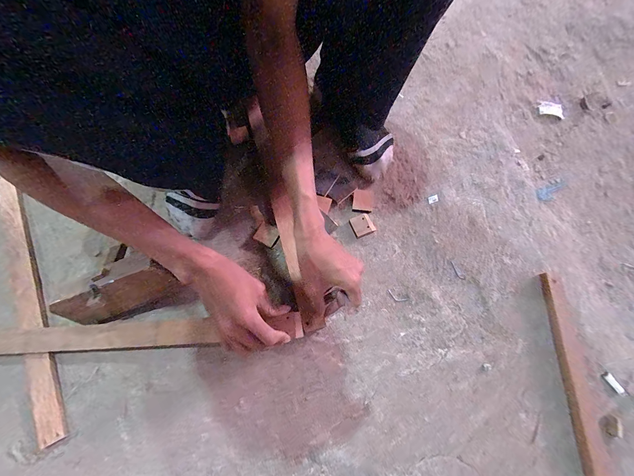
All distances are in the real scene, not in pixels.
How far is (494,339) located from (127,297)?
0.55m

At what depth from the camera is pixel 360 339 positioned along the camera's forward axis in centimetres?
42.3

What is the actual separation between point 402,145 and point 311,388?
45.3 centimetres

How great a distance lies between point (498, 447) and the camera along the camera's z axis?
0.37m

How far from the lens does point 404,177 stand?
0.51 meters

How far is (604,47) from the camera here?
23.32 inches

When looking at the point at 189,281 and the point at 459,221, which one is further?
the point at 459,221

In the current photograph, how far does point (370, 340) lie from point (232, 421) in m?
0.23

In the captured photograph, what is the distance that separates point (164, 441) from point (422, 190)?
0.56m

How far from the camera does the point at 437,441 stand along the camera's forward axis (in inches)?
14.88

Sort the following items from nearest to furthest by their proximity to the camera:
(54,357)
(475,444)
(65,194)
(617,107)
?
(65,194)
(475,444)
(54,357)
(617,107)

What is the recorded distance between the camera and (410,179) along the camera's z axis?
1.651ft

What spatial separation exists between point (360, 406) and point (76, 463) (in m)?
0.41

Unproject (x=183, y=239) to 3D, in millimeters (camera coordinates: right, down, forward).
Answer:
(-170, 2, 350)

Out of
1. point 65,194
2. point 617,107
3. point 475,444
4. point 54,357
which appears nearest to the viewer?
point 65,194

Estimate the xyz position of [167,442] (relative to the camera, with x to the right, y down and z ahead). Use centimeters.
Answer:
(-21.3, 29.1, 39.0)

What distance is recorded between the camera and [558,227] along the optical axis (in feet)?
1.54

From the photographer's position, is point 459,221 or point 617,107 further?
point 617,107

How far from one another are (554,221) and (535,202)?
0.145ft

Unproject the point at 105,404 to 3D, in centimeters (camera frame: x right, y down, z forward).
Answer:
(-31.7, 24.9, 40.9)

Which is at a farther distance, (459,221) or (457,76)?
(457,76)

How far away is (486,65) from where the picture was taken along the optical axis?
22.59 inches

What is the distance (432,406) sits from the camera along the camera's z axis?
15.41 inches
